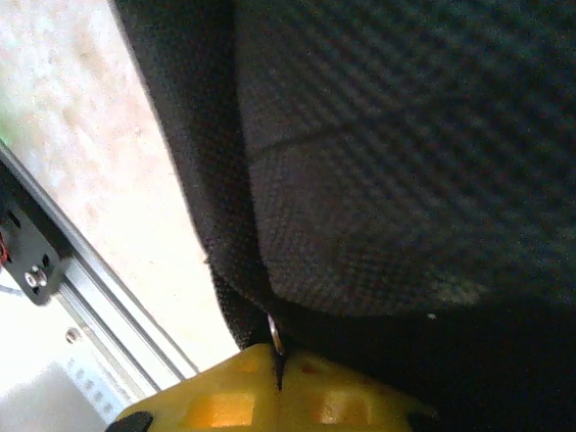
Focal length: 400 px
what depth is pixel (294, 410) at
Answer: 6.4 cm
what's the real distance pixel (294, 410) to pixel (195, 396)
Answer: 1.8 cm
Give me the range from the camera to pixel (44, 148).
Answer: 22.7 cm
